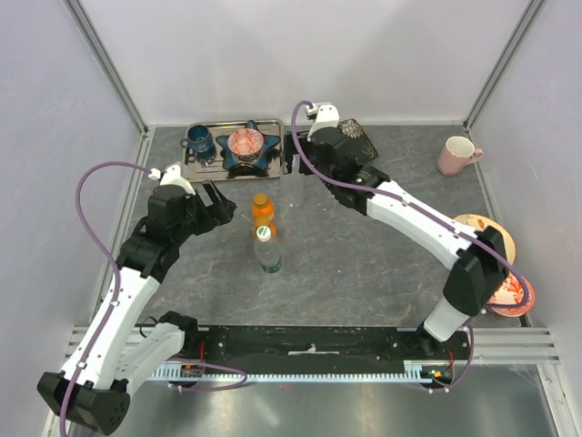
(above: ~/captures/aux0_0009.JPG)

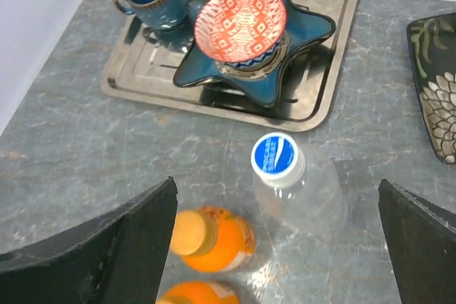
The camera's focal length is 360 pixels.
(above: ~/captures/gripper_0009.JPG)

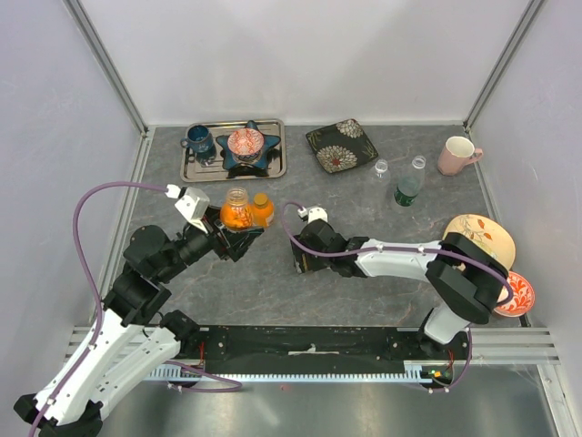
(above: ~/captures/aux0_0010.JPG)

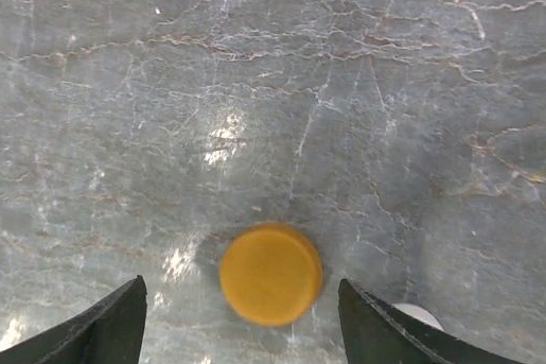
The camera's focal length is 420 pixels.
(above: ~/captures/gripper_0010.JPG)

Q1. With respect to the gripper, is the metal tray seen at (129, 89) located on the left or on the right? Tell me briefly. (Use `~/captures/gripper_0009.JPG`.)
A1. Easy: left.

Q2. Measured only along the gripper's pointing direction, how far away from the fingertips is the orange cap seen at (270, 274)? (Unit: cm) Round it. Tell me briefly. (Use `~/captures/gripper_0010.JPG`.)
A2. Something like 1 centimetre.

